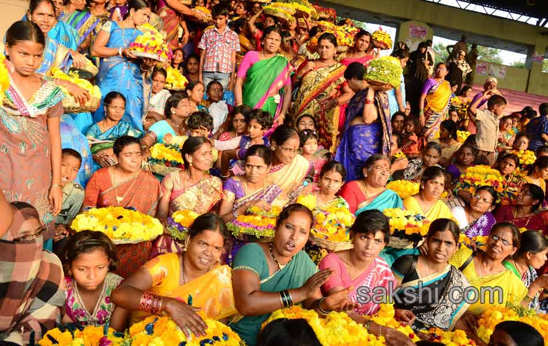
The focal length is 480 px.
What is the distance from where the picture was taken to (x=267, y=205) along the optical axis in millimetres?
4430

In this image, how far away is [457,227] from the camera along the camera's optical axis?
3.95 meters

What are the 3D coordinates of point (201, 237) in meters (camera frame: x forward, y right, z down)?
(3.06, -0.46, 0.41)

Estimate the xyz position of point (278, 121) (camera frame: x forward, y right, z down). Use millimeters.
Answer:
(7469, 76, -792)

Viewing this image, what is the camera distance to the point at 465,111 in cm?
1206

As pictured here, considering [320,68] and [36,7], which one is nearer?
[36,7]

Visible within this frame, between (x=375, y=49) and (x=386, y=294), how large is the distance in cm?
646

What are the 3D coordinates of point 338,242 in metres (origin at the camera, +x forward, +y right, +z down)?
(3.93, 0.53, 0.57)

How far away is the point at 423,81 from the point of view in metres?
12.1

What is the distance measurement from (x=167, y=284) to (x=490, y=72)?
65.9ft

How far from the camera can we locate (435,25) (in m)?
20.3

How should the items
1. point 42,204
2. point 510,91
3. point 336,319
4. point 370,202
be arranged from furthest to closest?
point 510,91 > point 370,202 > point 42,204 > point 336,319

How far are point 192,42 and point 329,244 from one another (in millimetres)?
6839

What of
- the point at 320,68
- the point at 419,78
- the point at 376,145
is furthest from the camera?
the point at 419,78

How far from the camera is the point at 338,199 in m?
4.88

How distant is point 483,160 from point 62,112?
730 cm

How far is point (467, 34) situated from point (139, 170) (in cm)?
2024

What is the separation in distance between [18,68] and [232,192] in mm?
2210

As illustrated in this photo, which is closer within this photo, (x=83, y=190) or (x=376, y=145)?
(x=83, y=190)

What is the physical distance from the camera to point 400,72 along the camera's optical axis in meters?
5.76

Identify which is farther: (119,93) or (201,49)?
(201,49)

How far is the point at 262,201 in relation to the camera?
4.47 meters

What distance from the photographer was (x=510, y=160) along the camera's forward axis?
7.36 meters
